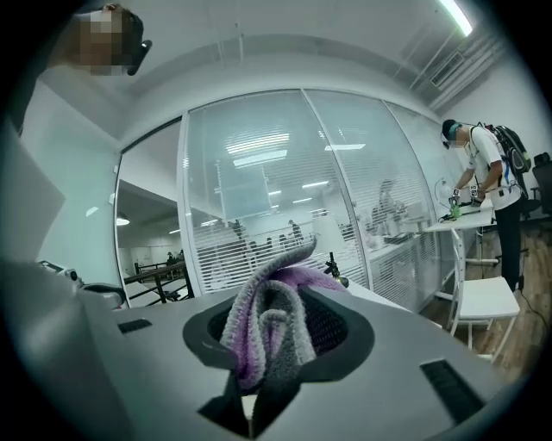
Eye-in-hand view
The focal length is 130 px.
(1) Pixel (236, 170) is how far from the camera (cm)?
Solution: 80.5 cm
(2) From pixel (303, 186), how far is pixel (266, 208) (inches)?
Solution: 10.8 in
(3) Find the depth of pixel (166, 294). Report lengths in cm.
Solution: 136.2 cm
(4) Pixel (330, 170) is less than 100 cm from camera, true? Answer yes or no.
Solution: yes
